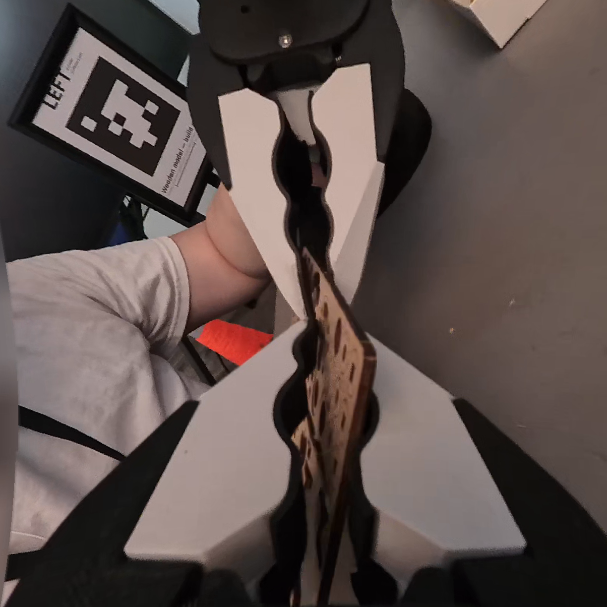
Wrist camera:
Between point (393, 311) and point (255, 229), the one lying at greater depth is point (393, 311).
Point (107, 373) lies at a distance from point (393, 311) of about 256 millimetres.
Out of point (107, 373) and point (248, 354), the one further from the camera is point (248, 354).
The segment joining point (248, 354) and point (559, 566) has a length of 1975 millimetres.
Point (14, 169) has a depth from the camera of 1421 millimetres.
Taking depth into account, point (14, 169) and point (255, 229) are 1570 millimetres apart.
The photo places point (508, 17) at a depth of 258 millimetres.
